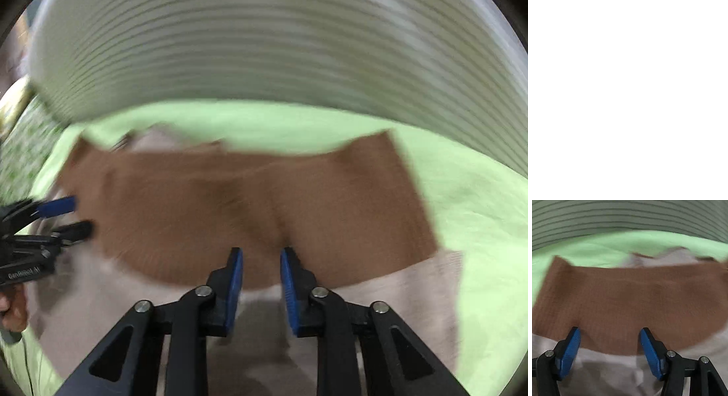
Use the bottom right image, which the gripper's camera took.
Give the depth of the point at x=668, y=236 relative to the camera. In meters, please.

0.18 m

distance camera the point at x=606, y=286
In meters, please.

0.14 m

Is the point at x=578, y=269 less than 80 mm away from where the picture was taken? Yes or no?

no

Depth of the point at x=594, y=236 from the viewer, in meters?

0.17 m

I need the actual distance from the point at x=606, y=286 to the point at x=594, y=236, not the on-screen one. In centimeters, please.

9 cm

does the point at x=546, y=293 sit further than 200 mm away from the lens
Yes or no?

no

